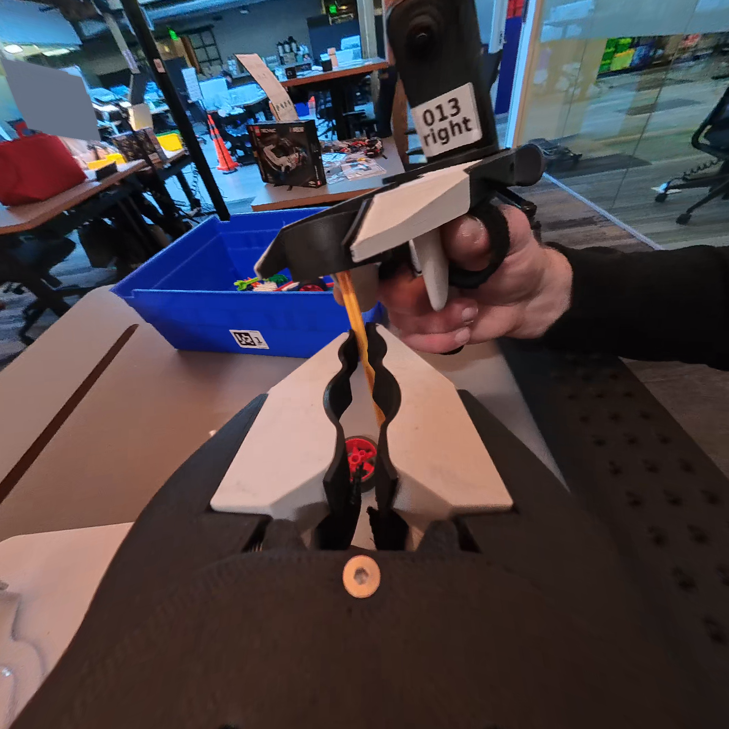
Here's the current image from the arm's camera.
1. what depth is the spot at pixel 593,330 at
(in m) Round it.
0.26 m.
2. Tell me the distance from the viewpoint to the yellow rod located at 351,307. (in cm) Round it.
13 cm.
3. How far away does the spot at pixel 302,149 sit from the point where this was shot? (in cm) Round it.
142 cm.
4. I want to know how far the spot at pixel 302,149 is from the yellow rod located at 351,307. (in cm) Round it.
165 cm.
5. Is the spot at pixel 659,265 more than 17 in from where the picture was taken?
No.
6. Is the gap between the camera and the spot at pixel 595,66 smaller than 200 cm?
No.
